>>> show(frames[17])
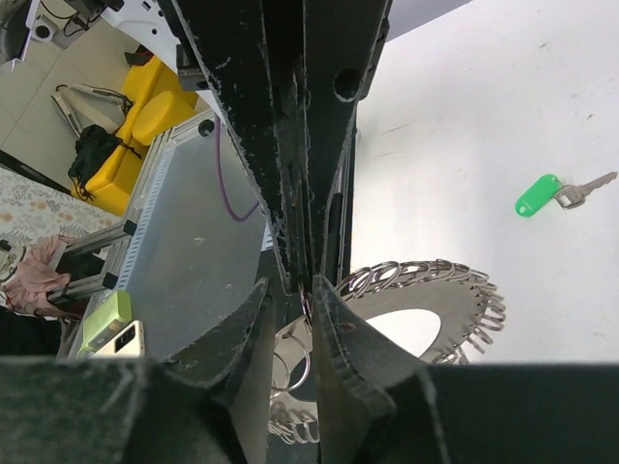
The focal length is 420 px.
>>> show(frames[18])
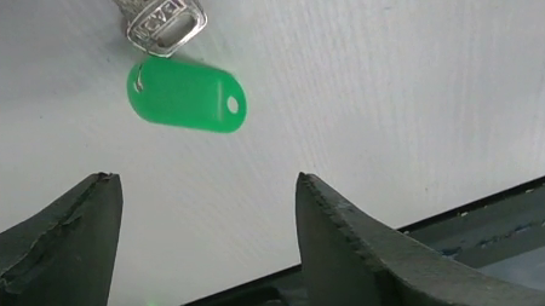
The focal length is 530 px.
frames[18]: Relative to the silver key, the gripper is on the right.
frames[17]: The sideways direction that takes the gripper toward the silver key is right.
